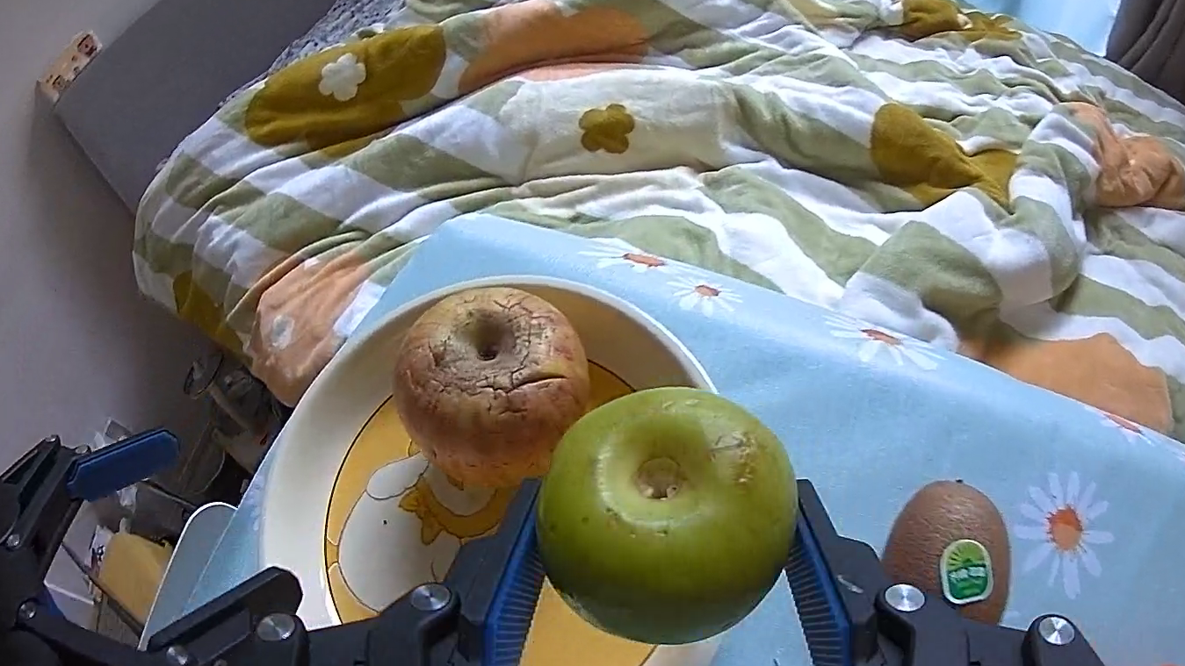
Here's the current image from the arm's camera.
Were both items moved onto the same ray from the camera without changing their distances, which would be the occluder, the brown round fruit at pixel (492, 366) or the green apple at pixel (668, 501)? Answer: the green apple
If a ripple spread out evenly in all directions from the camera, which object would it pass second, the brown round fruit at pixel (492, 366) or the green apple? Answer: the brown round fruit
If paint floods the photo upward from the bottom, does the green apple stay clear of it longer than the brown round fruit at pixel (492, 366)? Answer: no
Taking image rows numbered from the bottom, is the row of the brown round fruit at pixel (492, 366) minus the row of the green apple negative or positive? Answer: positive
